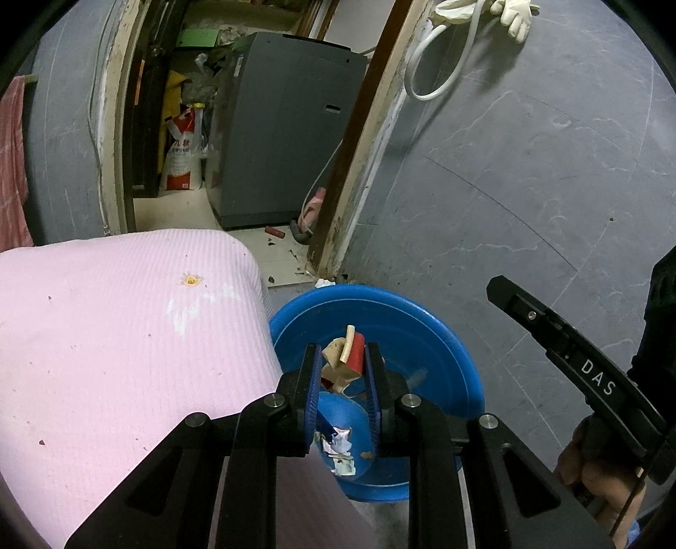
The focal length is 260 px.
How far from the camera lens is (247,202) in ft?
3.328

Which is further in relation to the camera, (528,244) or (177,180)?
(177,180)

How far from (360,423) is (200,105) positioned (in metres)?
1.625

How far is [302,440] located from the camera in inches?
2.45

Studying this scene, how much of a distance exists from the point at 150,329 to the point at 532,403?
0.733 meters

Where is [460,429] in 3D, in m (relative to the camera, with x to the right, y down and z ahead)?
(0.037, 0.044, 0.064)

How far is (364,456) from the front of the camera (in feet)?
1.309

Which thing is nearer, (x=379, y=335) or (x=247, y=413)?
(x=247, y=413)

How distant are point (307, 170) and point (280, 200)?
17.9cm

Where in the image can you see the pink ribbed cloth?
(106, 338)

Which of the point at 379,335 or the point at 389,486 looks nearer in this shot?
the point at 389,486

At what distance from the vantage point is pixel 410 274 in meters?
0.801

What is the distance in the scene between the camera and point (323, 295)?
0.329m

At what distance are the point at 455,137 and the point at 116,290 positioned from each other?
76.9 cm

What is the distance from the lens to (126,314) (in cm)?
12.4

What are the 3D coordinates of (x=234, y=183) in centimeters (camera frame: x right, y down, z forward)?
(-41.9, -40.4, 91.9)

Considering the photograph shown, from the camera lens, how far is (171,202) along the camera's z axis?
112.1 centimetres

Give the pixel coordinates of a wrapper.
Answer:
(344, 359)

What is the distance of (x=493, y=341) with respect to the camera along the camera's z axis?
57.0 centimetres
